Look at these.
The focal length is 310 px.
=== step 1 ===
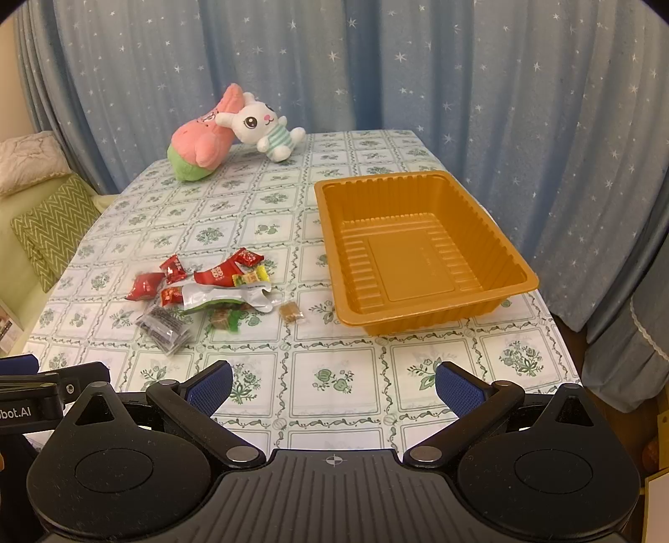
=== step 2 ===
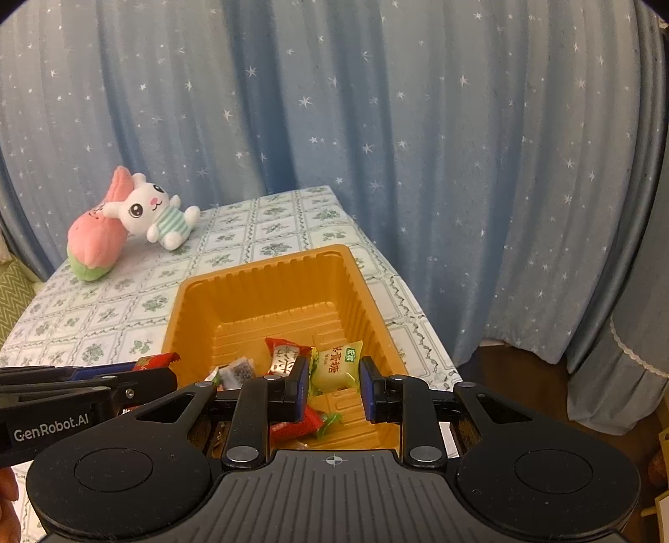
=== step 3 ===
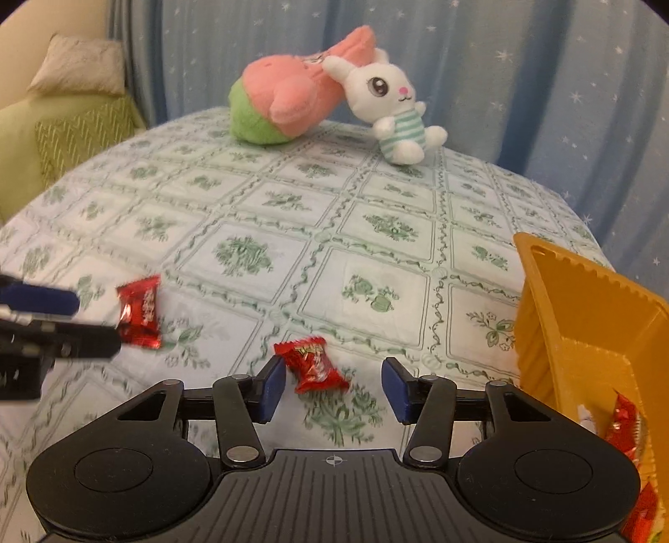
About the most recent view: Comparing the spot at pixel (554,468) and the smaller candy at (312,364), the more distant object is the smaller candy at (312,364).
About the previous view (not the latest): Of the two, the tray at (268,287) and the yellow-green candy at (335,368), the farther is the tray.
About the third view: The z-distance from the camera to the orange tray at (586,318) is 20 cm.
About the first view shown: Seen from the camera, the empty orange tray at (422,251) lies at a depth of 42 cm.
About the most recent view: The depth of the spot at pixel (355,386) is 17 cm.
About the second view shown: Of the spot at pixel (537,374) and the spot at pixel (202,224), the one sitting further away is the spot at pixel (537,374).
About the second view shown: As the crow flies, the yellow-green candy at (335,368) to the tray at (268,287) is 26 cm.
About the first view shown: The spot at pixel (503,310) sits 34 cm from the camera.
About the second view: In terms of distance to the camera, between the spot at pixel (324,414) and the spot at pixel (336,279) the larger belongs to the spot at pixel (336,279).
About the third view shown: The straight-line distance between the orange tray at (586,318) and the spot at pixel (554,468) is 23 cm.
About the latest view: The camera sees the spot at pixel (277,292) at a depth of 21 cm.
